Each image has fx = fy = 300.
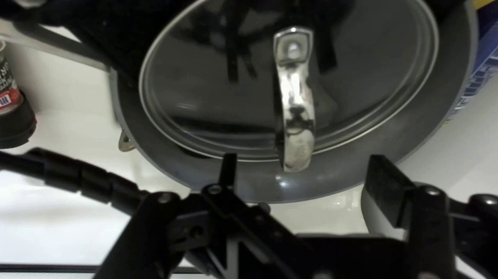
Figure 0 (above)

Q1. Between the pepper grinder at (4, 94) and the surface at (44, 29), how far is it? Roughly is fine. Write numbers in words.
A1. thirteen centimetres

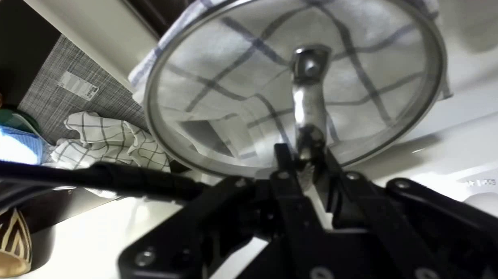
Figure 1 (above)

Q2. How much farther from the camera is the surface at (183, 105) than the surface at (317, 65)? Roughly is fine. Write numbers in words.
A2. three centimetres

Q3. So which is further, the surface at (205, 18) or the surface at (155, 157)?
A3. the surface at (155, 157)

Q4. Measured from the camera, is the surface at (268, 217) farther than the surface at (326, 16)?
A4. no

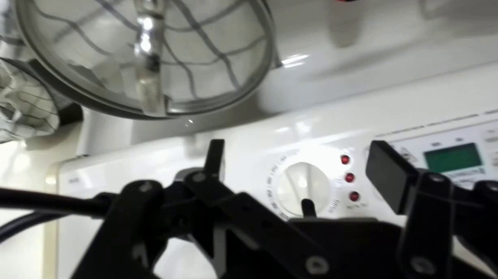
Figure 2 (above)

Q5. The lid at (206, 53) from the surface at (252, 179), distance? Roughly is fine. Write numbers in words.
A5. fourteen centimetres

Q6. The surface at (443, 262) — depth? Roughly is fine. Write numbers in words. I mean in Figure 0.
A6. seven centimetres

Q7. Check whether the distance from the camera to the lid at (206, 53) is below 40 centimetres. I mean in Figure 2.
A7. yes

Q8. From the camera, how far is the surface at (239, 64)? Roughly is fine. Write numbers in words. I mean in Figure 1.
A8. eighteen centimetres

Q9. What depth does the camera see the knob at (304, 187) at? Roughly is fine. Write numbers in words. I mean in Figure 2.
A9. thirty centimetres

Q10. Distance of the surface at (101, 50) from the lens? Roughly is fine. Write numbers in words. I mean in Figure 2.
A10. twenty-one centimetres

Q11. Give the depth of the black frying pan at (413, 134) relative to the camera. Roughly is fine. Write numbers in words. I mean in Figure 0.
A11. twenty-one centimetres

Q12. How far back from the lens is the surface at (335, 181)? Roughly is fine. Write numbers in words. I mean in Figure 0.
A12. twenty-five centimetres

